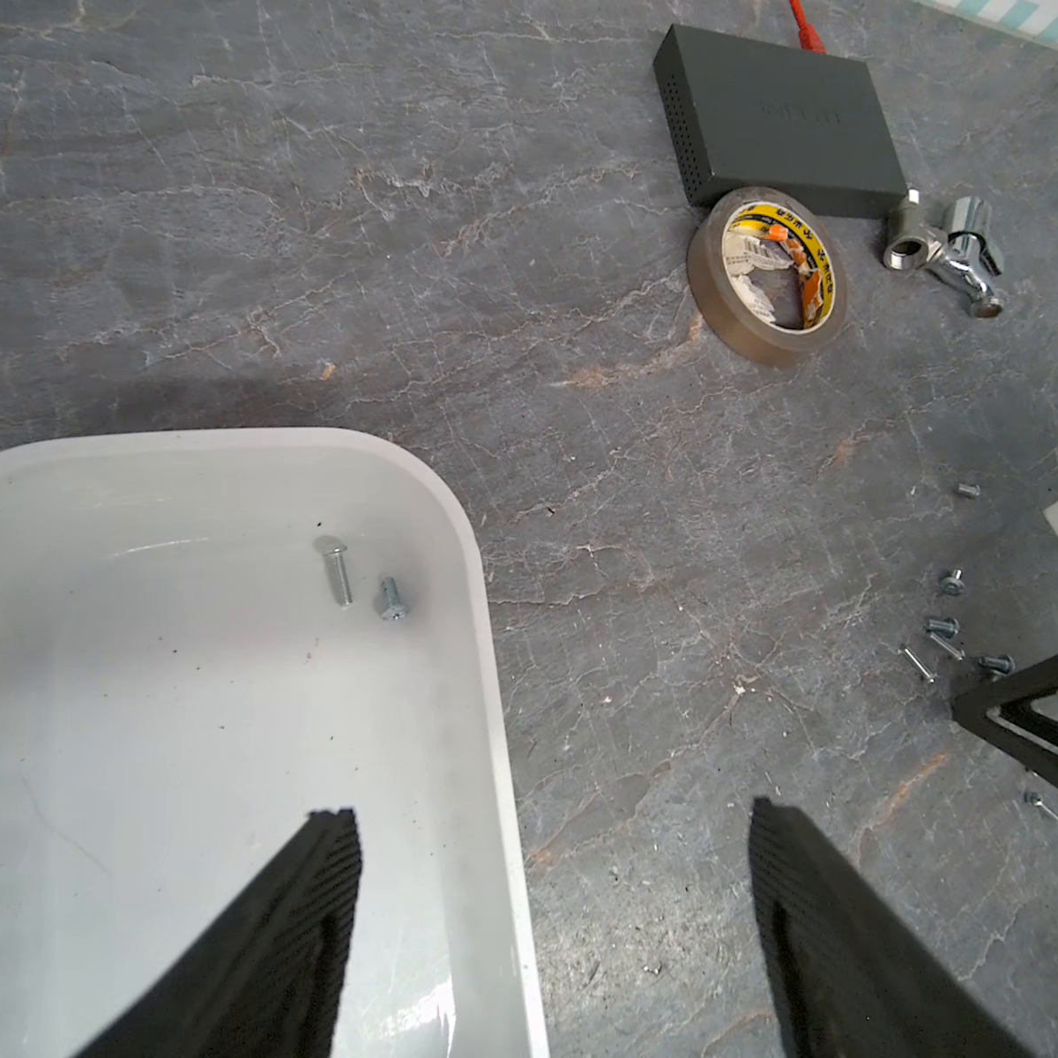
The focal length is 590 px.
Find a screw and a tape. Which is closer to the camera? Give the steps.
Screw: pixel (393, 611), depth ≈ 24.2 cm
Tape: pixel (758, 233), depth ≈ 35.4 cm
Comparison: 24.2 < 35.4
Closer to the camera: screw
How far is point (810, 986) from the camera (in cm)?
7.8
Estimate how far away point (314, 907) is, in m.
0.081
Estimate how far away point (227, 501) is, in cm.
20.8
